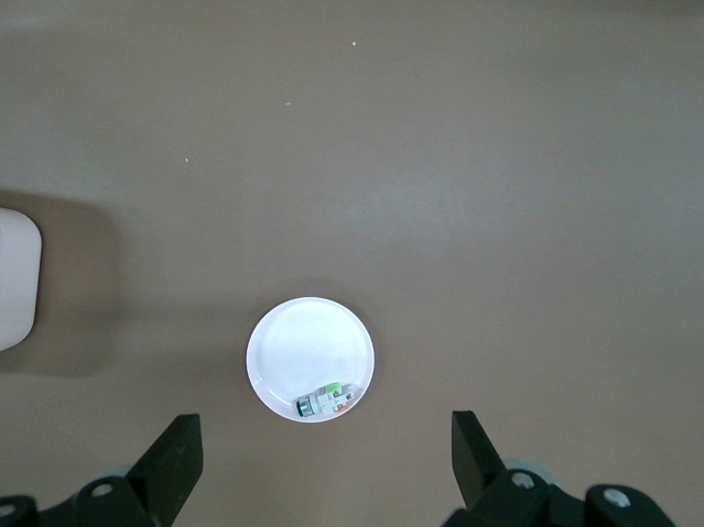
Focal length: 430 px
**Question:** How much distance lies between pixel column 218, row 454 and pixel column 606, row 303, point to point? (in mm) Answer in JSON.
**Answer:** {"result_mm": 630}

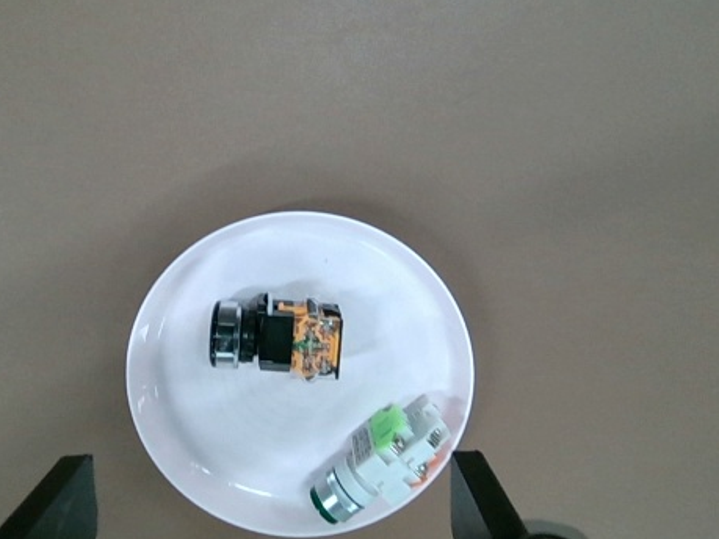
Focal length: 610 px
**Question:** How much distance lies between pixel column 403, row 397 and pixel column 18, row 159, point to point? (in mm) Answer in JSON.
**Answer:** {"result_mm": 243}

